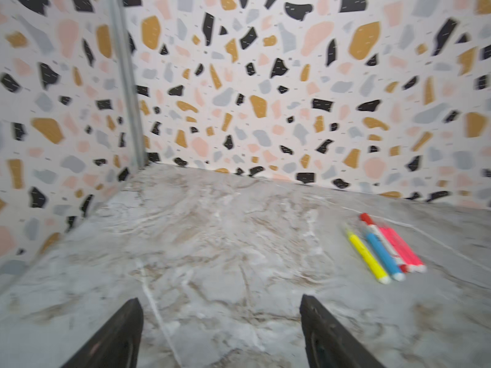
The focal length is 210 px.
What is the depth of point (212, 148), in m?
0.646
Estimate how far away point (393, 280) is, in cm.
35.0
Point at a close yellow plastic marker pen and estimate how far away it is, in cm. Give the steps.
Pixel: (381, 275)
Opposite edges: (343, 225), (387, 283)
Size in pixels = √((387 - 343)² + (283 - 225)²) = 73 px
Real size ≈ 13.1 cm
Distance from the camera = focal length × real size / size in pixels = 210 × 13.1 / 73 = 37.7 cm
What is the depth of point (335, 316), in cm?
29.5
